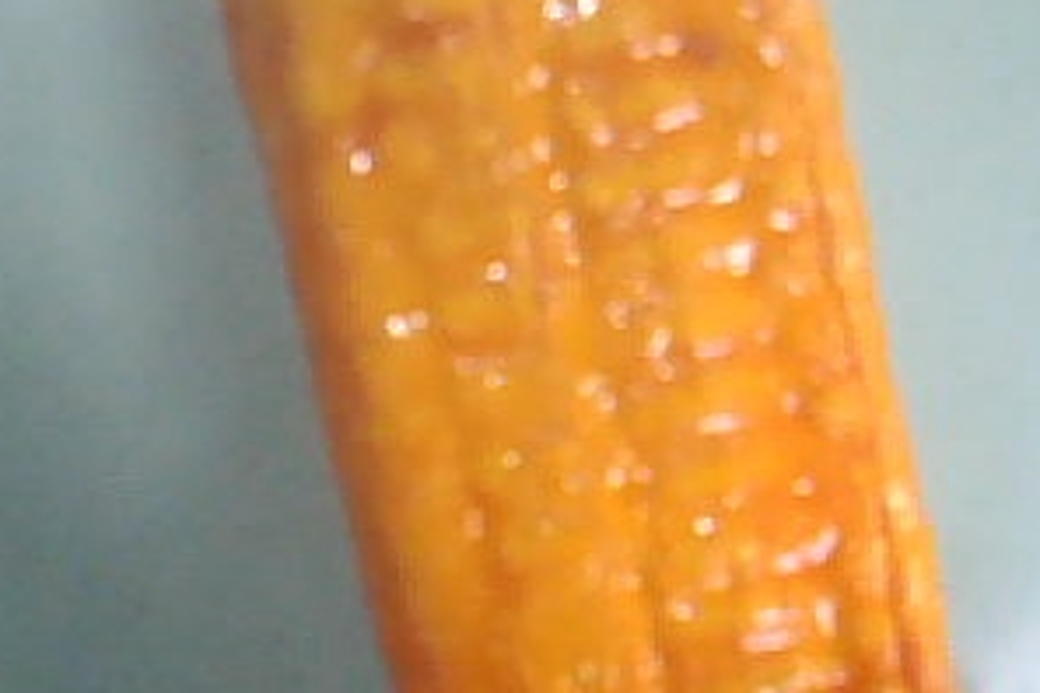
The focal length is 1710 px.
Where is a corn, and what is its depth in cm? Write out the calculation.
Position in the image: (534, 57)
Edges: (368, 585), (909, 454)
Span in the image = √((909 - 368)² + (585 - 454)²) = 557 px
Actual span ≈ 3.2 cm
Distance from the camera = focal length × actual span / span in the image = 1710 × 3.2 / 557 = 9.8 cm
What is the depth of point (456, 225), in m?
0.092
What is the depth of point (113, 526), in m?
0.134
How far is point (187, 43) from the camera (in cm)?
13.3
